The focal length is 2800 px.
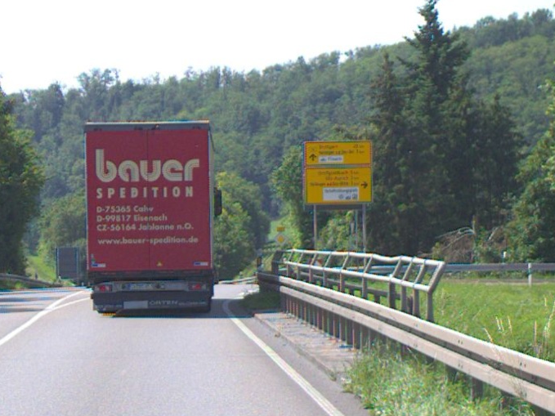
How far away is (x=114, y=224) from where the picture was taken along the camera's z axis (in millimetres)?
55975

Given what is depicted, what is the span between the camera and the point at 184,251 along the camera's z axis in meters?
56.3

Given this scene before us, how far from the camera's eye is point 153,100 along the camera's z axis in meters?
56.2

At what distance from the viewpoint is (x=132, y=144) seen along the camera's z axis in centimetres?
5626

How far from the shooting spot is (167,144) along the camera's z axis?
56.3 metres

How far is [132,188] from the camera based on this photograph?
56259 mm

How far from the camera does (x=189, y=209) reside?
5630cm
